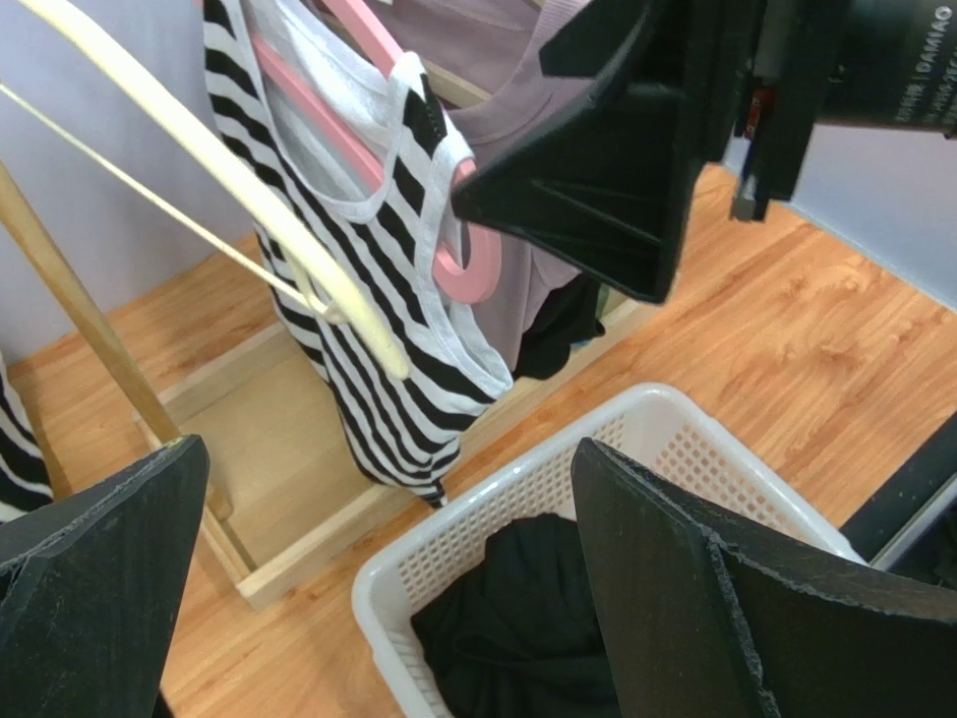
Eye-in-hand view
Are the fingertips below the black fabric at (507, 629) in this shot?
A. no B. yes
A

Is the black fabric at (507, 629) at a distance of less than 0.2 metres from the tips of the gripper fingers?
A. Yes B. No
B

